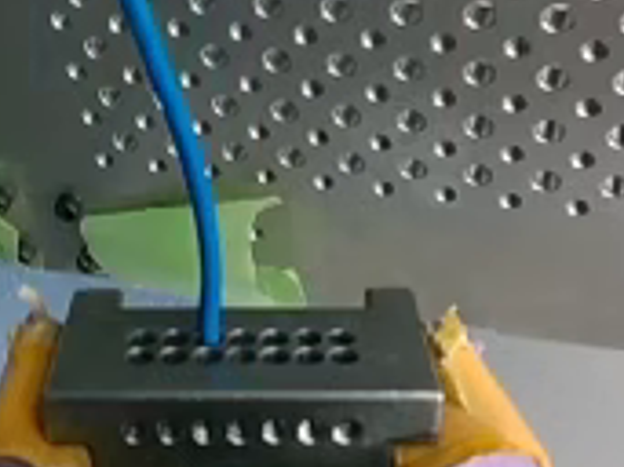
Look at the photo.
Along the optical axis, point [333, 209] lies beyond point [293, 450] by 10.3 inches.
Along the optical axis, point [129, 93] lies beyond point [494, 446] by 9.6 inches.
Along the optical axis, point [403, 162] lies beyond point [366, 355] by 9.1 inches.
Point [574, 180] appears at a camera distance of 13.4 inches.
